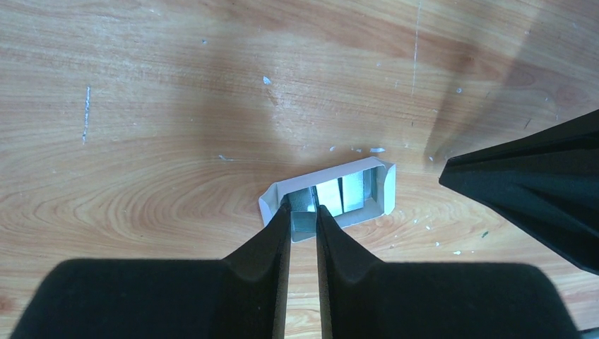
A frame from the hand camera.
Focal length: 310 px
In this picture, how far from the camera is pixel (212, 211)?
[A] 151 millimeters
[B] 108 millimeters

A

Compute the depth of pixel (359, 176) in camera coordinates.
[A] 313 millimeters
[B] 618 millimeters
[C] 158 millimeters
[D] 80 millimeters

C

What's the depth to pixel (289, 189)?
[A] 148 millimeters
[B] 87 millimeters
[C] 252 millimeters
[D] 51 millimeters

A

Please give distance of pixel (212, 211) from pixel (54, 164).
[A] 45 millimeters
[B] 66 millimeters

B

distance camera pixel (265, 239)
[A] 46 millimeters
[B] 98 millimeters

B

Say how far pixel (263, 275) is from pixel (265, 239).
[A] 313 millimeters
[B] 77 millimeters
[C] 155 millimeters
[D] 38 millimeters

D

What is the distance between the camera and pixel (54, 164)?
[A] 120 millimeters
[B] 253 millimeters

A

